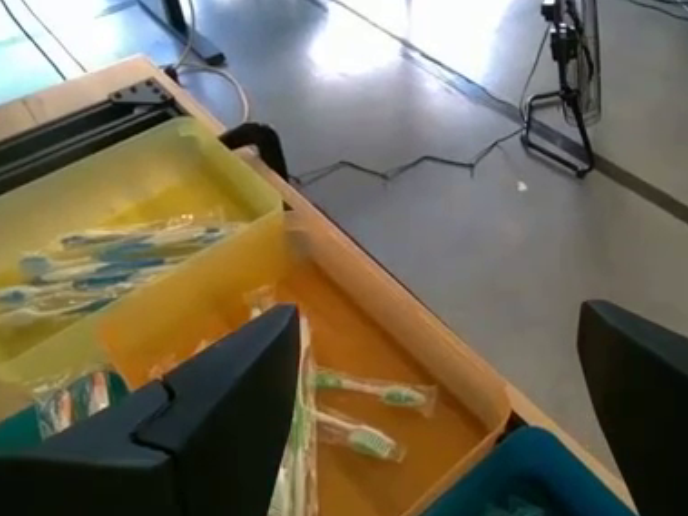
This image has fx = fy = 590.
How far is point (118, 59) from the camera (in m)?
2.469
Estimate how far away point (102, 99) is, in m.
0.726
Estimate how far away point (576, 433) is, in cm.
131.3
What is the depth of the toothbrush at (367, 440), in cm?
42.7
